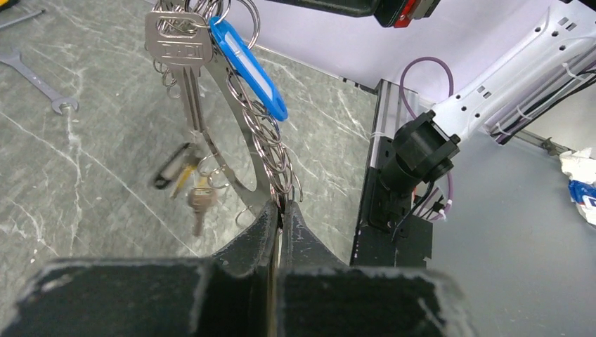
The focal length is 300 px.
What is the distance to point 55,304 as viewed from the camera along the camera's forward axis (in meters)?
0.031

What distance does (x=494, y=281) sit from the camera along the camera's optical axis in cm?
47.8

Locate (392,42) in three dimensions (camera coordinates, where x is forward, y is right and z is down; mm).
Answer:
(636, 201, -270)

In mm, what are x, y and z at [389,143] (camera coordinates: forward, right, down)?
(582, 176, -52)

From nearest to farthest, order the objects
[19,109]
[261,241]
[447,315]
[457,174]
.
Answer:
1. [447,315]
2. [261,241]
3. [19,109]
4. [457,174]

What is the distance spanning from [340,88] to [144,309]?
2.179 feet

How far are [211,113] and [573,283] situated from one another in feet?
2.269

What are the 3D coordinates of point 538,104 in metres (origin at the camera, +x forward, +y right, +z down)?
(0.617, 0.495, -0.135)

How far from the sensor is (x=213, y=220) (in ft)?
1.364

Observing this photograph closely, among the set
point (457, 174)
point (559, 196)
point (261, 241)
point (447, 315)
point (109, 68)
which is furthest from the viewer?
point (559, 196)

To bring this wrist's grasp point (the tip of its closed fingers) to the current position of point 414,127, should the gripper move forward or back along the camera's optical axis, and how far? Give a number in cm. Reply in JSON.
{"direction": "forward", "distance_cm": 27.1}

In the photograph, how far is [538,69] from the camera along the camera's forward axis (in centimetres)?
36.4

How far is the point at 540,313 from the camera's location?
46.8cm

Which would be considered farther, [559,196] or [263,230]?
[559,196]

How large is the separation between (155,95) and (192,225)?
0.246 metres

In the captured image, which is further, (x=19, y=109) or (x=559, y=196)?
(x=559, y=196)

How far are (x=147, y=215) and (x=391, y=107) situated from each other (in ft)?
1.701

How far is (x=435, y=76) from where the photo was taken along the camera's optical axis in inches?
26.45

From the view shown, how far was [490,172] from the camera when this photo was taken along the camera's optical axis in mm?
628

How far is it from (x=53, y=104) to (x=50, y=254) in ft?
0.762

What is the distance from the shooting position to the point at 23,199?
36.7 centimetres

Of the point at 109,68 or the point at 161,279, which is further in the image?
the point at 109,68

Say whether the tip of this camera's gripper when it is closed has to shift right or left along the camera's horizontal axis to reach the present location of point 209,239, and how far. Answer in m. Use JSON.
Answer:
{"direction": "left", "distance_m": 0.109}

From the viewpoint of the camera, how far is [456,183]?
58.0 cm

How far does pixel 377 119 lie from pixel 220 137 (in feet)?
1.055

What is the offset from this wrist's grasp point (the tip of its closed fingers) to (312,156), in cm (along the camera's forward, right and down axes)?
(37.7, 3.2, -4.1)

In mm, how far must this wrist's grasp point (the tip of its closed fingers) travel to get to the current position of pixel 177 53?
81
